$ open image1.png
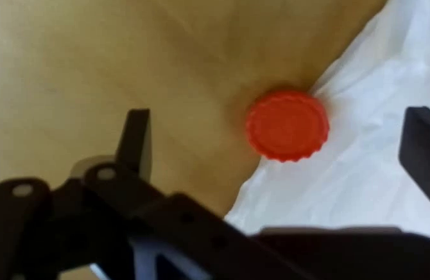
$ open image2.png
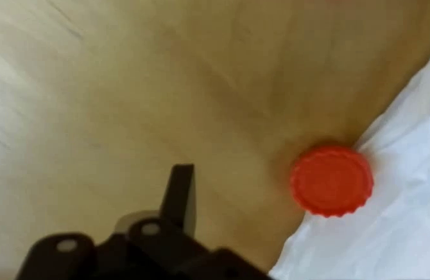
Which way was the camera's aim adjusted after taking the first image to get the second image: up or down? up
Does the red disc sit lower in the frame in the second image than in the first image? yes
